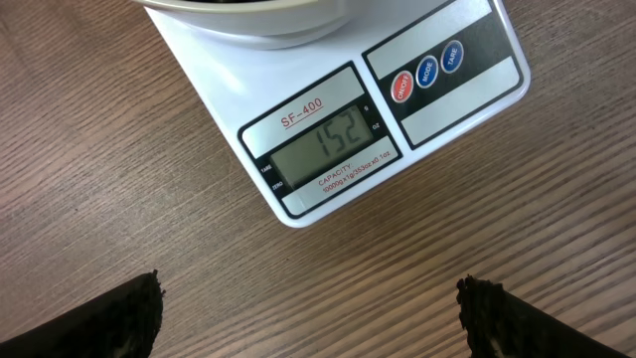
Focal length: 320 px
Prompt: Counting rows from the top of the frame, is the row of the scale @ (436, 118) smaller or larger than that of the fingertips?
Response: smaller

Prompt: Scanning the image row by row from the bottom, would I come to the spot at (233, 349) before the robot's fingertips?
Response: yes

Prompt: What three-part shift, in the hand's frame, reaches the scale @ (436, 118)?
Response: 6.1 cm to the right, 2.7 cm up, 9.2 cm forward

